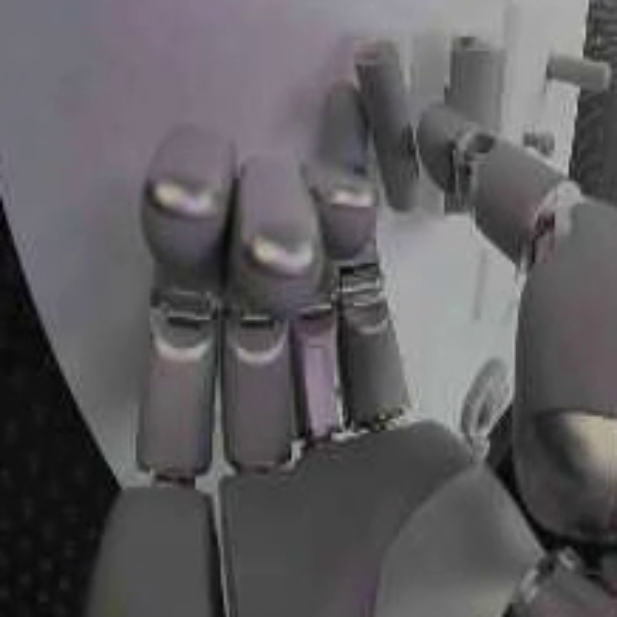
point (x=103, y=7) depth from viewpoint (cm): 8
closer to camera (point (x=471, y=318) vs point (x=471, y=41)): point (x=471, y=41)
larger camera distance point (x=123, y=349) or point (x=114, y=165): point (x=123, y=349)
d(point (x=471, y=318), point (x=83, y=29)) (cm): 25
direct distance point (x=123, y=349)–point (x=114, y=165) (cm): 5
